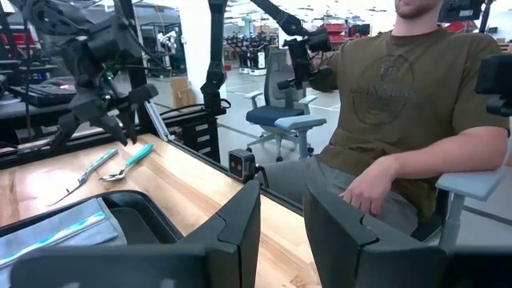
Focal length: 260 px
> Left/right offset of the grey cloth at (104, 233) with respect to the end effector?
Left by 0.201 metres.
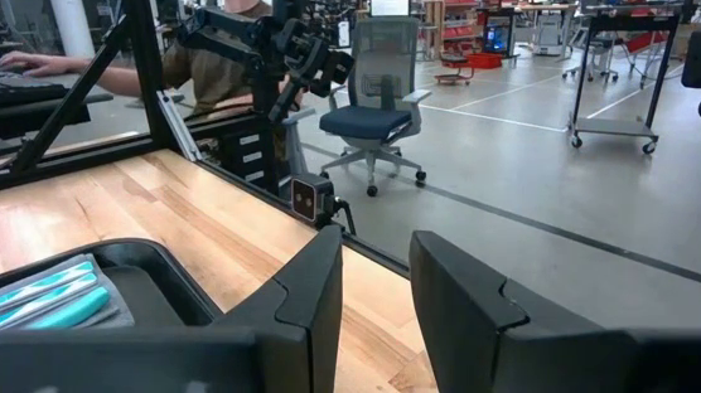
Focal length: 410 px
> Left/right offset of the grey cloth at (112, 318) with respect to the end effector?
Left by 0.185 metres.
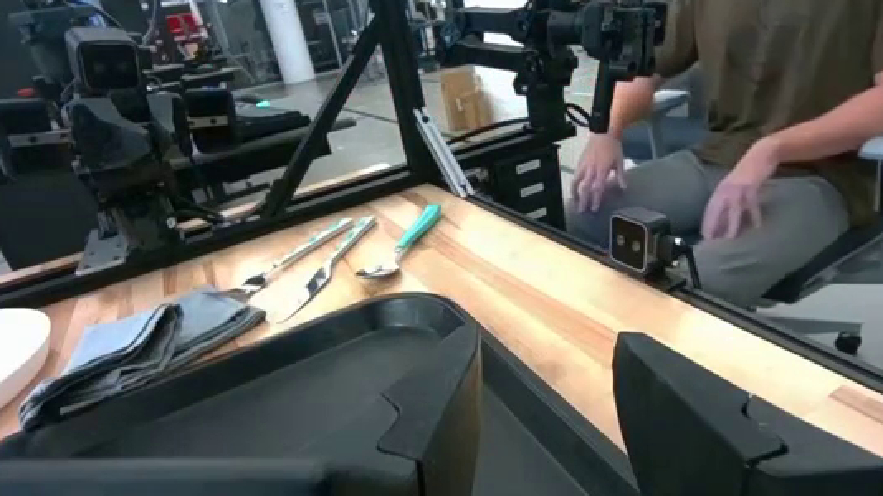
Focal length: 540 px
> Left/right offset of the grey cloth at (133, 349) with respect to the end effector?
Left by 0.290 metres.
